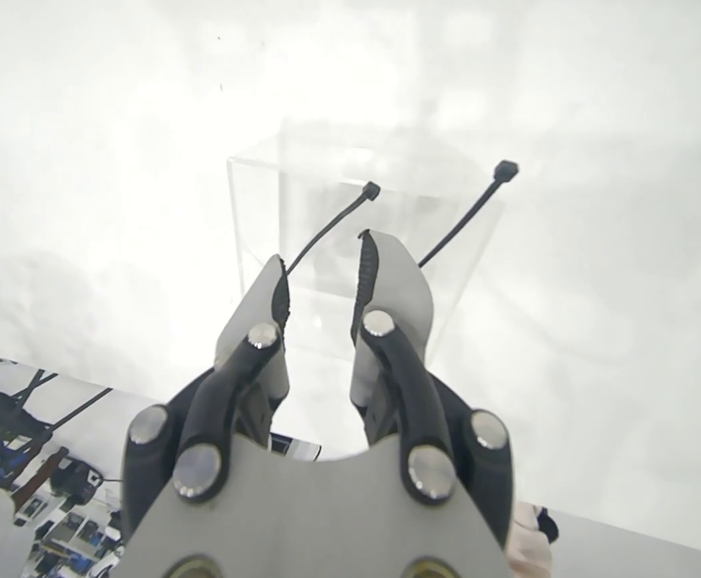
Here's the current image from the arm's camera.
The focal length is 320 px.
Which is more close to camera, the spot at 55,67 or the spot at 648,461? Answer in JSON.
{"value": "spot at 55,67"}
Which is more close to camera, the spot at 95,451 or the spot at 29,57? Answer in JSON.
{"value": "spot at 29,57"}
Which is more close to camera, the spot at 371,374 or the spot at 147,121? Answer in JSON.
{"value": "spot at 371,374"}
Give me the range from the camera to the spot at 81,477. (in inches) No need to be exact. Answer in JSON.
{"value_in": 144}
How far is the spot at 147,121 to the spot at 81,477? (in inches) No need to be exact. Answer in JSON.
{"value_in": 210}
